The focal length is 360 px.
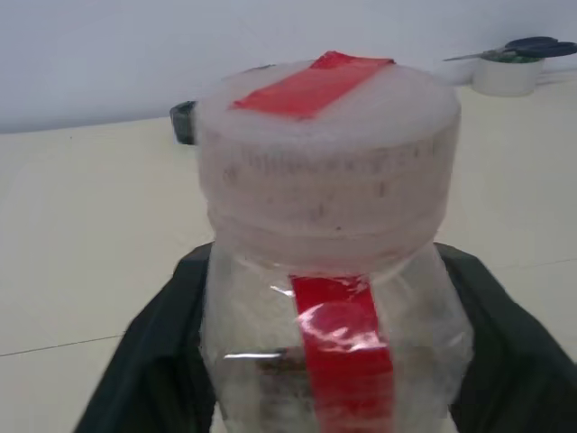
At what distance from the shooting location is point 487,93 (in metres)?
0.47

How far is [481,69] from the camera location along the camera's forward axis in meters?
0.47

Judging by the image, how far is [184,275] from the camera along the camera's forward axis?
72 millimetres

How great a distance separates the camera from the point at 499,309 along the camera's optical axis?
2.55 inches

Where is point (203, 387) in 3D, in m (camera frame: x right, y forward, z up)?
(-0.015, 0.063, -0.031)

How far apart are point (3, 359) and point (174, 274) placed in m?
0.19

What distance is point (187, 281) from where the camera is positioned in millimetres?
70

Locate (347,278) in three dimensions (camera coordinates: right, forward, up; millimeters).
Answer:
(10, 63, -11)

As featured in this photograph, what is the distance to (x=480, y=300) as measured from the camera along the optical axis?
6.6cm

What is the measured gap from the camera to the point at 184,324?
0.203 feet

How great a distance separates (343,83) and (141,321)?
0.06 m

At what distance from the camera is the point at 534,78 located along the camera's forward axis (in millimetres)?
454

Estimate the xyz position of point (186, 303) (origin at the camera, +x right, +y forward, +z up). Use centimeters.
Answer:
(-1.9, 6.6, -1.6)

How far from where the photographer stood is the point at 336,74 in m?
0.07
